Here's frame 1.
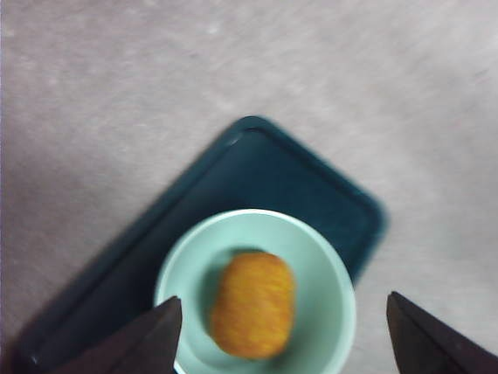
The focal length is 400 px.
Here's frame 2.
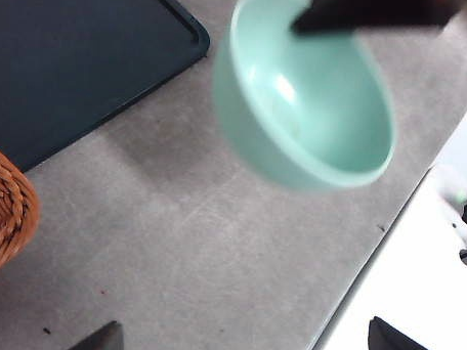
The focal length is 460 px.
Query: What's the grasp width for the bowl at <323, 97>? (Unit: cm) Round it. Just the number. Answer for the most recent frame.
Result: 12
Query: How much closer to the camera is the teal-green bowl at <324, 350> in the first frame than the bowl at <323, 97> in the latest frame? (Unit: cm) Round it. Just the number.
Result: 9
